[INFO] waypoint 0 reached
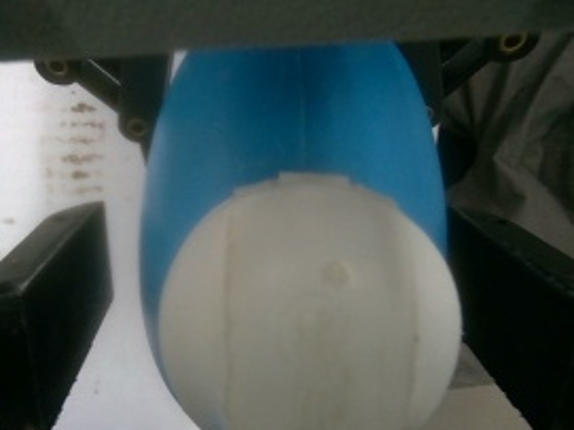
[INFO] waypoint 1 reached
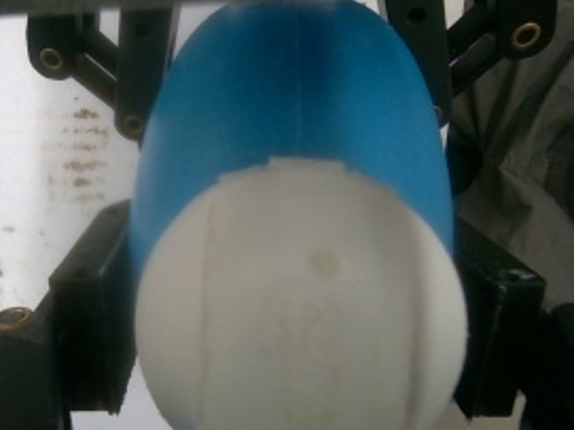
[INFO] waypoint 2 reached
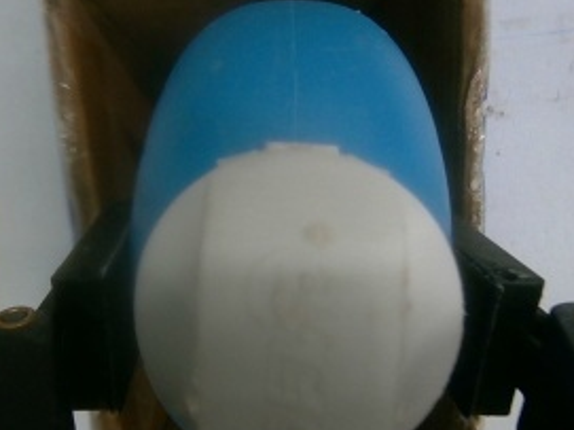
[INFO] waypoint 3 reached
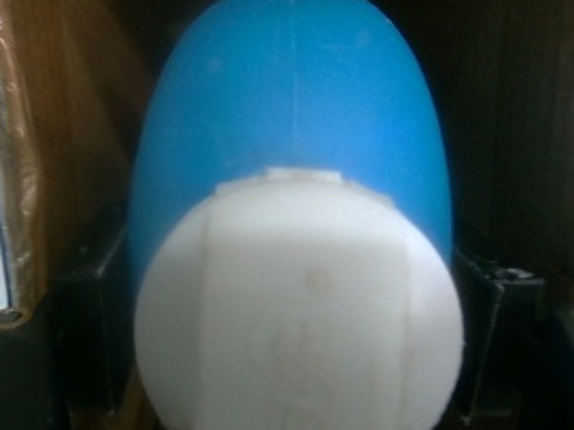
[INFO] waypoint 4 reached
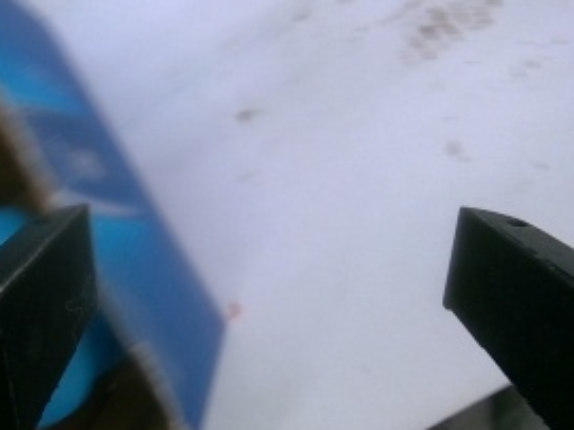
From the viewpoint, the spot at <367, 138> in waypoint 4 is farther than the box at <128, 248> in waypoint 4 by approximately 11.7 cm.
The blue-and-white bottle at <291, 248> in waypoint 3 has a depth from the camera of 5.7 cm.
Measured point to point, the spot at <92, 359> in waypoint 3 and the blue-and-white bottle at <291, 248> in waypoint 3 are 4.0 cm apart.
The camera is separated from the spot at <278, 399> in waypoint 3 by 5.6 cm.
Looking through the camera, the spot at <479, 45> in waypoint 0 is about 8.9 cm away.
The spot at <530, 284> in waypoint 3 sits 7.7 cm from the camera.
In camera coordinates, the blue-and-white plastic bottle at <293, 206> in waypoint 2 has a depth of 6.1 cm.
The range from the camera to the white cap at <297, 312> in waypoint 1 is 5.4 cm.
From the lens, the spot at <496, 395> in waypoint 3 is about 8.2 cm away.
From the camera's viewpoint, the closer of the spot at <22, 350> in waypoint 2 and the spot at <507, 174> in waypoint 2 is the spot at <22, 350> in waypoint 2.
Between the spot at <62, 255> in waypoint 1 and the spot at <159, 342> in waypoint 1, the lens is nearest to the spot at <159, 342> in waypoint 1.
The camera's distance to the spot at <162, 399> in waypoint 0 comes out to 32.2 cm.
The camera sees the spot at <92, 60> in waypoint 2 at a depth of 11.7 cm.
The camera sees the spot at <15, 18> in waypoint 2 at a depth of 25.1 cm.
